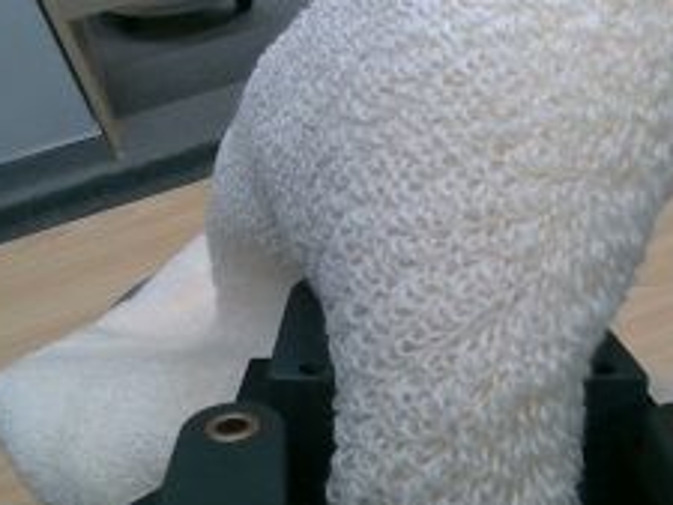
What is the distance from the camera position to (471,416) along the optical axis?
2.91 inches

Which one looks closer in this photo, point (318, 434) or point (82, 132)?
point (318, 434)

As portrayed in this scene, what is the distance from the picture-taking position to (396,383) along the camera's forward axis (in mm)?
77

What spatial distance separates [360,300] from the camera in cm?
8.2

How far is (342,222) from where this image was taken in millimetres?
86

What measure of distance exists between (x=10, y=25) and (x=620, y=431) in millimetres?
1462

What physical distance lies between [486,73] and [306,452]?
52mm

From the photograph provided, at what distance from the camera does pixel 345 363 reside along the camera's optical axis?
8.2cm

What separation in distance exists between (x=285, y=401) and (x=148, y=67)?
184.4cm

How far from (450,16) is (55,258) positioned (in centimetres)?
47.4

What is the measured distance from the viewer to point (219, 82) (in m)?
1.698

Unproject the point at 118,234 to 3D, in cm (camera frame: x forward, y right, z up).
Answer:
(50.8, -16.8, 1.3)

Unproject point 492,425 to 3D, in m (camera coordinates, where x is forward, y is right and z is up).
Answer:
(0.073, 0.018, -0.020)

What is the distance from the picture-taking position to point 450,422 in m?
0.074

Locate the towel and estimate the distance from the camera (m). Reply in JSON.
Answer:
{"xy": [474, 228], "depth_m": 0.078}

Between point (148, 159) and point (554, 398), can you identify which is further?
point (148, 159)

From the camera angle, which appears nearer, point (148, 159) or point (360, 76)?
point (360, 76)

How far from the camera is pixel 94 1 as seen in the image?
133.2cm
